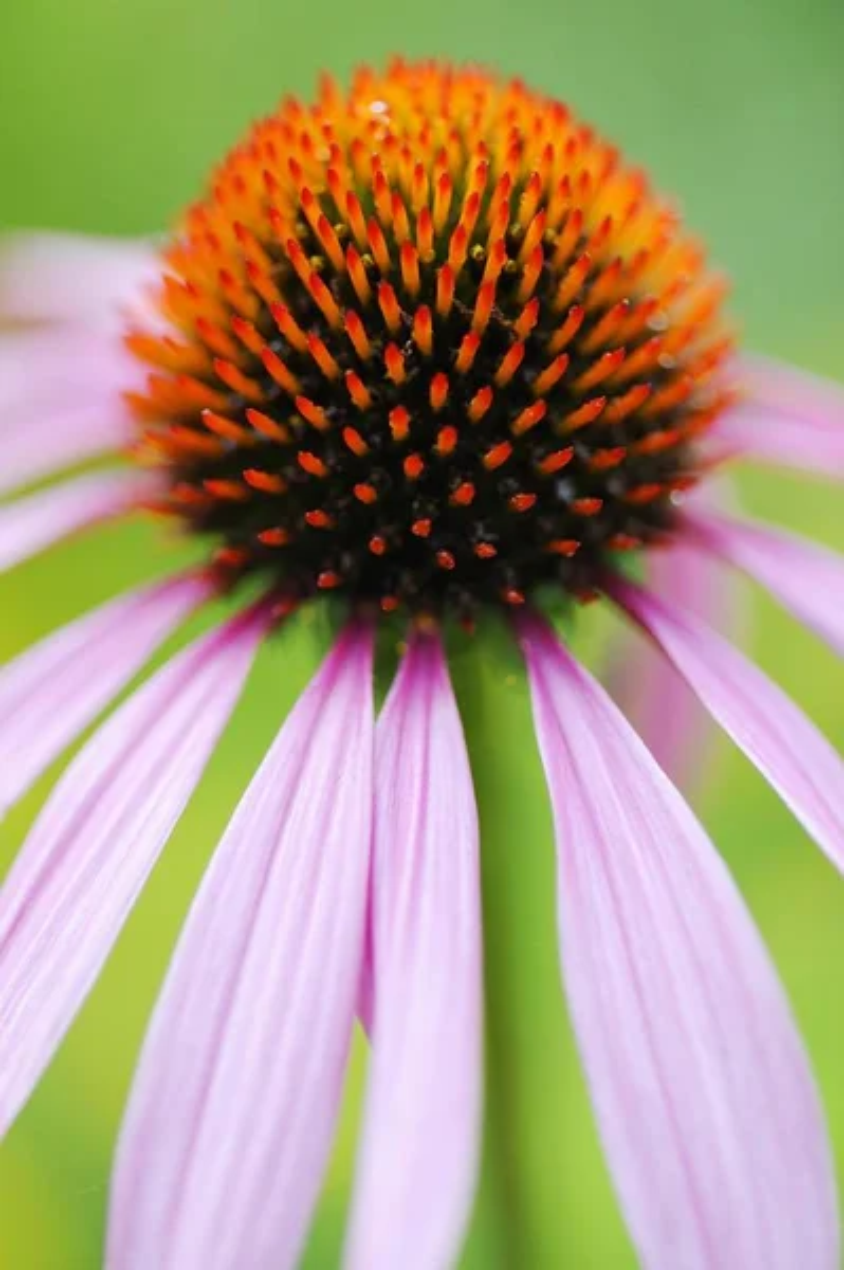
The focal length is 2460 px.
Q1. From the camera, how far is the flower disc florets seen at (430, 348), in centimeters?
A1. Depth: 13.8 centimeters.

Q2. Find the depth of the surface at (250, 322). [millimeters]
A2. I'd estimate 144 millimeters.

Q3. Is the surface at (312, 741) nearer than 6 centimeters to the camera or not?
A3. no

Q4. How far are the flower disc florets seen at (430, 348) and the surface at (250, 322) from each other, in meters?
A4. 0.012 meters or so.

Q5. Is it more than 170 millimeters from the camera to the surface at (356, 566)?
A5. no

